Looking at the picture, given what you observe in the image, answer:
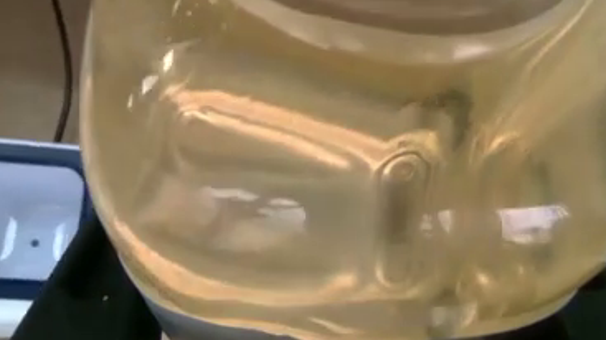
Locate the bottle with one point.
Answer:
(378, 147)

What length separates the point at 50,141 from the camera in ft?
1.350

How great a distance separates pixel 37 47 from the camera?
434mm

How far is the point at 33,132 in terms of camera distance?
1.337 feet

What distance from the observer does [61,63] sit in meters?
0.435

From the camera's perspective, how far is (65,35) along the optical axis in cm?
44.4

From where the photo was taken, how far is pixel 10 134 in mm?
401
